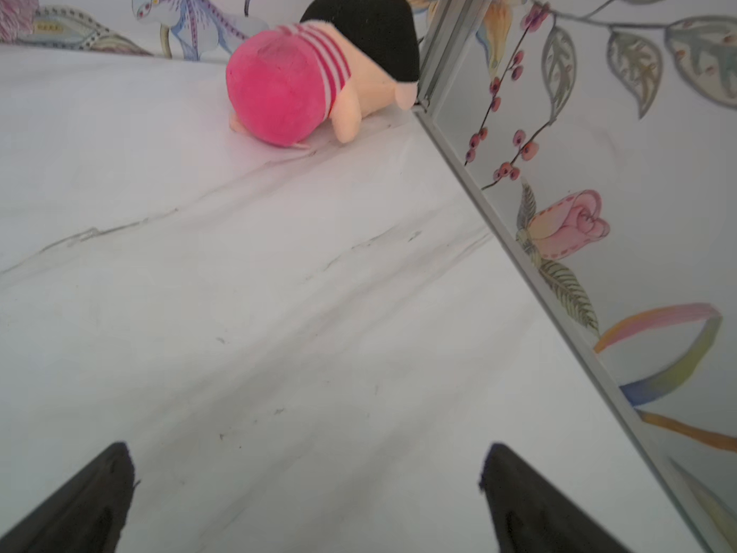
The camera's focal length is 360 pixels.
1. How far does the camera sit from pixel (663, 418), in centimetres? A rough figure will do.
Roughly 30 centimetres.
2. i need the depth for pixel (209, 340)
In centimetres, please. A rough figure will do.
Roughly 18 centimetres.
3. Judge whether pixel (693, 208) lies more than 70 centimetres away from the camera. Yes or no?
No.
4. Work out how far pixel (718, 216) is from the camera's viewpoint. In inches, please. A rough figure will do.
Roughly 10 inches.
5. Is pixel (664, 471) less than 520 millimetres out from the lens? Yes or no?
Yes.
